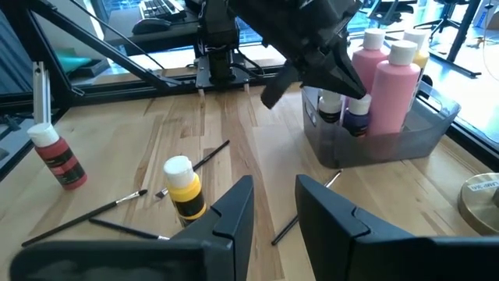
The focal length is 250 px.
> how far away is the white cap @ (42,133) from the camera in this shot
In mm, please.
That's 316 mm.
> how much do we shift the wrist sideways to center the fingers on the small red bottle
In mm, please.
Roughly 276 mm left.
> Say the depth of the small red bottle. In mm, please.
About 328 mm from the camera.
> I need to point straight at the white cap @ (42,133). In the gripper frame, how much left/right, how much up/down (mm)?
Shift 279 mm left and 47 mm down.
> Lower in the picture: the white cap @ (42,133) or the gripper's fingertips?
In the picture, the gripper's fingertips appear lower than the white cap @ (42,133).
